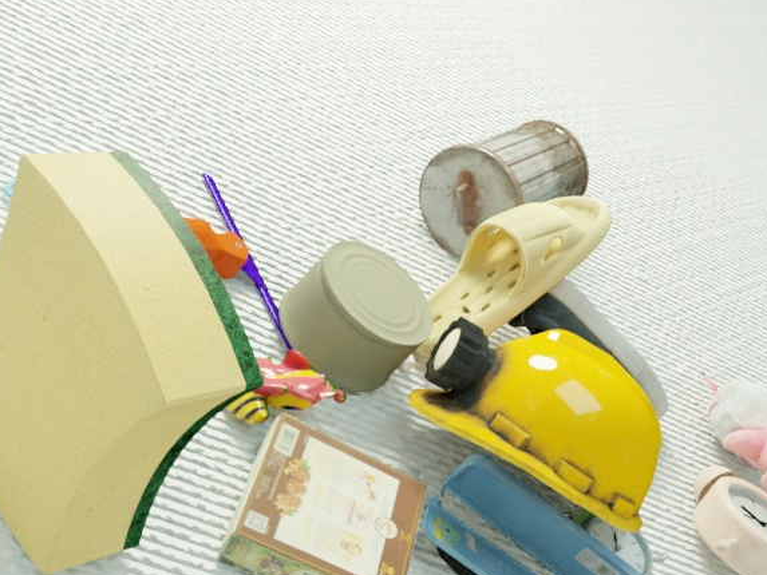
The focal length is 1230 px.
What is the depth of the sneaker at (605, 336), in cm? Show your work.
Edge pixels: (516, 316), (666, 410)
Actual size across the view ≈ 19.3 cm
Size in the image = sqrt((666 - 516)^2 + (410 - 316)^2) = 177 px
Distance from the camera = focal length * actual size / size in the image = 1230 * 19.3 / 177 = 134.1 cm
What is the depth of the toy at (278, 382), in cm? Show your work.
Edge pixels: (225, 409), (329, 382)
Actual size across the view ≈ 9.5 cm
Size in the image = sqrt((329 - 225)^2 + (409 - 382)^2) = 107 px
Distance from the camera = focal length * actual size / size in the image = 1230 * 9.5 / 107 = 109.2 cm
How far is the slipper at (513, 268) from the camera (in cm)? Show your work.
Edge pixels: (416, 356), (606, 205)
Actual size across the view ≈ 25.0 cm
Size in the image = sqrt((606 - 416)^2 + (356 - 205)^2) = 243 px
Distance from the camera = focal length * actual size / size in the image = 1230 * 25.0 / 243 = 126.5 cm
